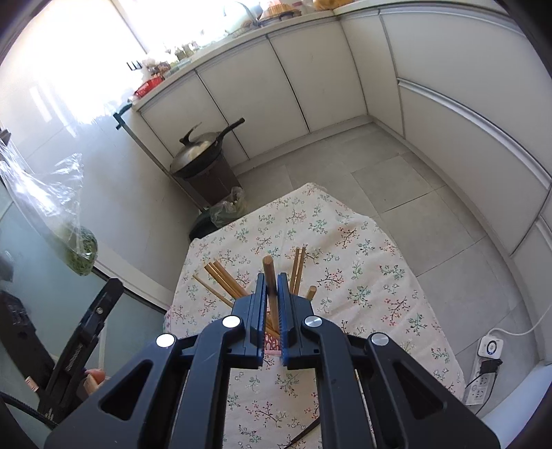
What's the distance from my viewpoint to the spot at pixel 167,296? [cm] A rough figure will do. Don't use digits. Sixty-one centimetres
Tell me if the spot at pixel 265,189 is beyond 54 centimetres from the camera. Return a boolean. True
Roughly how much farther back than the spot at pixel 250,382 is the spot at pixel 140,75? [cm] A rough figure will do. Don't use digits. Sixty-two centimetres
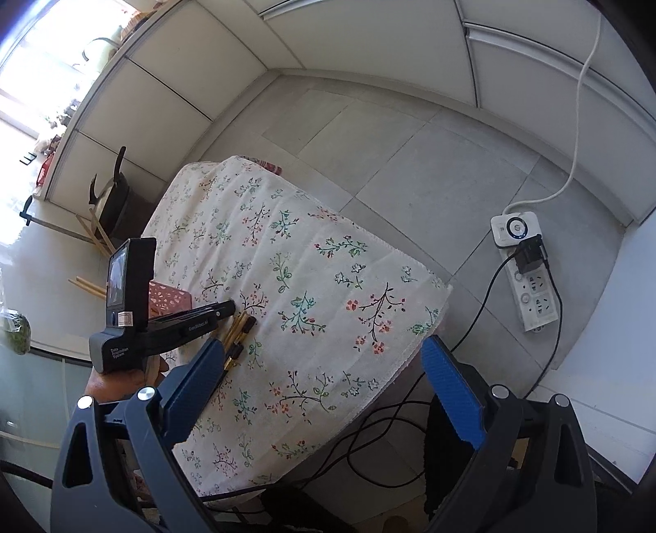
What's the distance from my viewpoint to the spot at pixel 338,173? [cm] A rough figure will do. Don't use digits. Sixty-three centimetres
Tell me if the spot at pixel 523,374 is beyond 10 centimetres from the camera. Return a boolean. True
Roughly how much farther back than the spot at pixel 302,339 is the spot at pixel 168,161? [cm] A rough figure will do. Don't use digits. Eighty centimetres
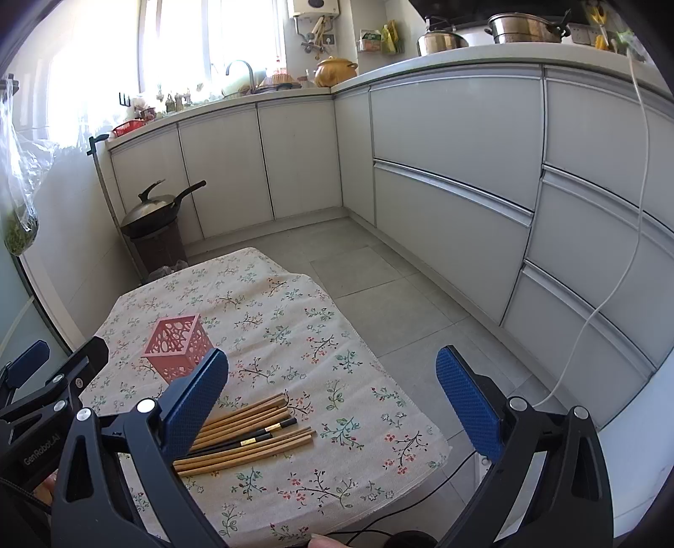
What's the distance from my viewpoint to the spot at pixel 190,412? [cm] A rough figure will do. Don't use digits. Seven centimetres
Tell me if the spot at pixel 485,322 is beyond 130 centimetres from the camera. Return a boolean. False
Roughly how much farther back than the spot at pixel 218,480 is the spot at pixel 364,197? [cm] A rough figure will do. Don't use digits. Ninety-eight centimetres
